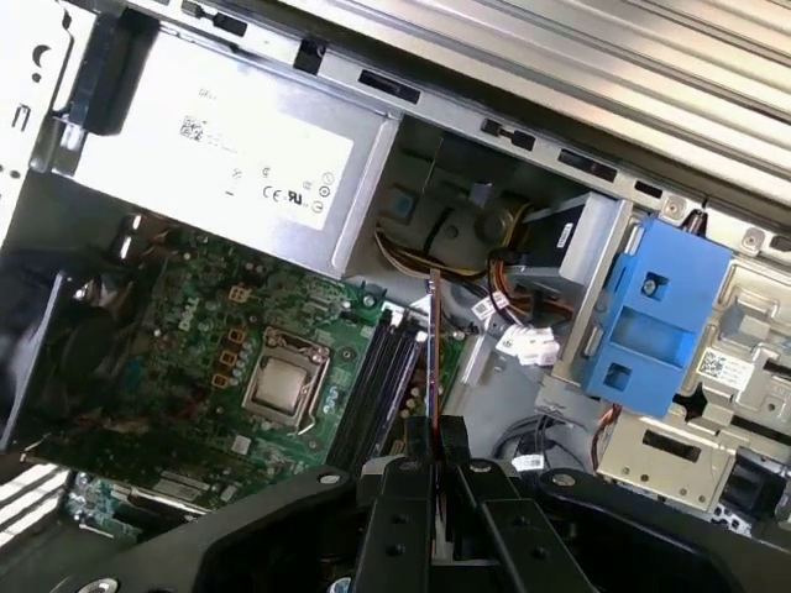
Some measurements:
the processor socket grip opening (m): 0.05
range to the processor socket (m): 0.37
